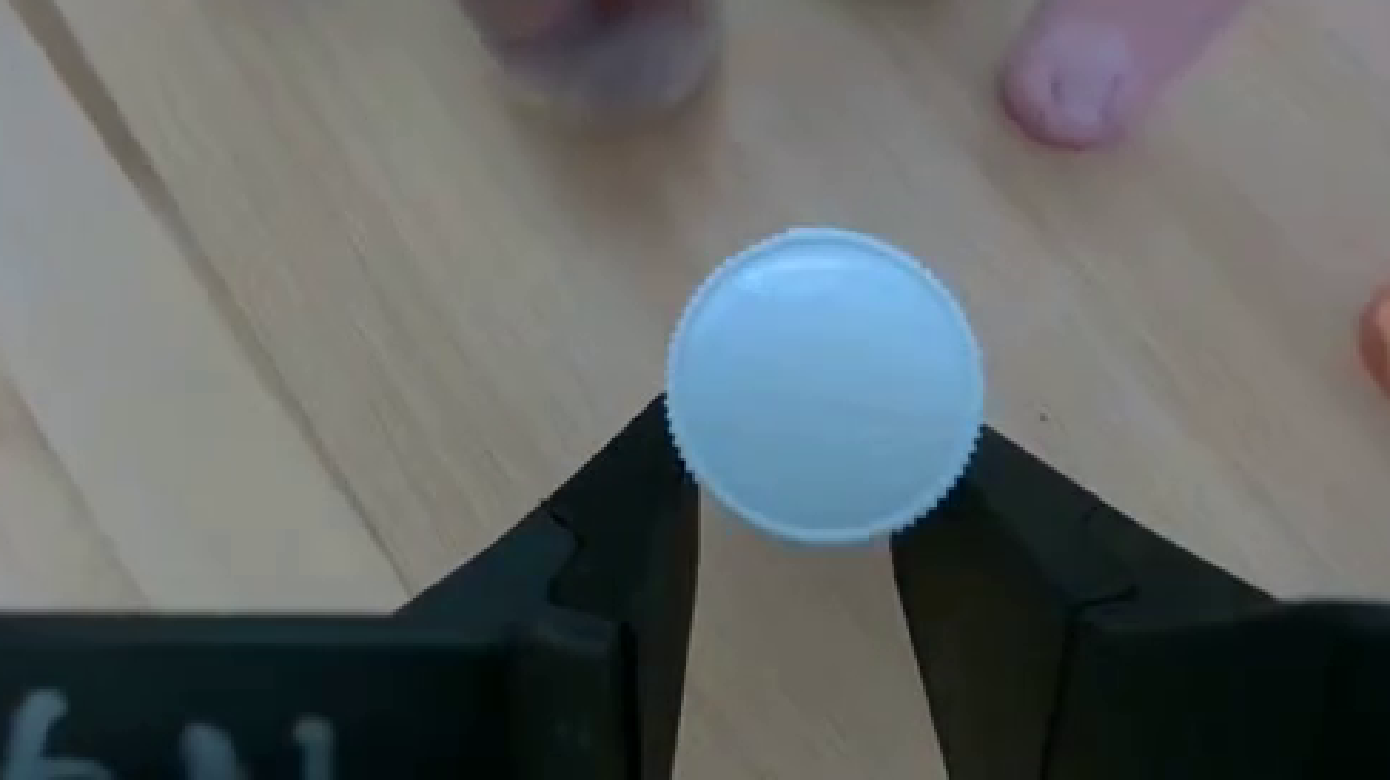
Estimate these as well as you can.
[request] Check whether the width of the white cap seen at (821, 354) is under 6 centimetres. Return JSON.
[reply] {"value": true}
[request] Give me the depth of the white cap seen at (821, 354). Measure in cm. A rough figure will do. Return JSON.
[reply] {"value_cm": 8}
